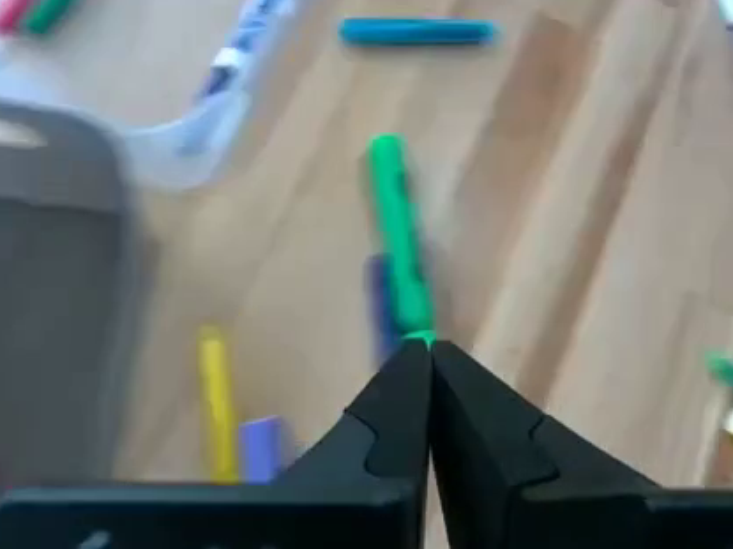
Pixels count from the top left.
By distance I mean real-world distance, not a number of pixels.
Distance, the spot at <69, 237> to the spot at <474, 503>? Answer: 24.4 centimetres
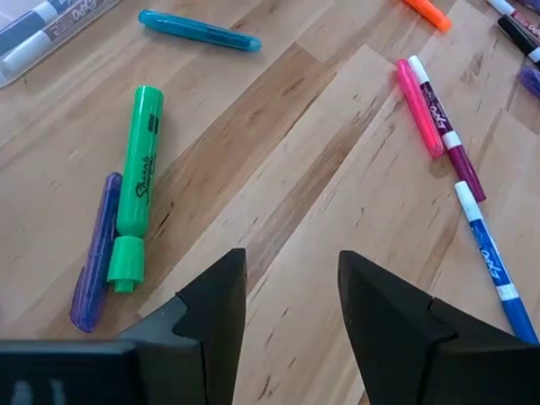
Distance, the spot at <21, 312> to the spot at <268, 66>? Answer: 22.4 centimetres
